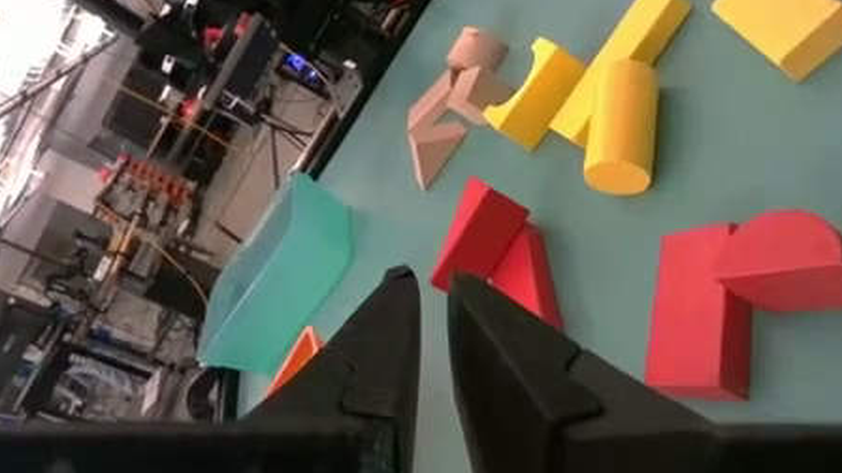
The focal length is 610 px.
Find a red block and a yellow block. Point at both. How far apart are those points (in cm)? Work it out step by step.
Red block: pixel (697, 358), depth ≈ 18.6 cm
Yellow block: pixel (797, 23), depth ≈ 20.5 cm
Offset across the image ≈ 11.7 cm
Depth offset = 20.5 - 18.6 = 1.9 cm
Total distance = sqrt(offset across the image^2 + depth offset^2) = sqrt(11.7^2 + 1.9^2) = 11.9 cm
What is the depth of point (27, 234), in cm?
358.5
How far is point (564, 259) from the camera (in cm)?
26.2
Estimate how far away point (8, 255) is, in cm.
354.6
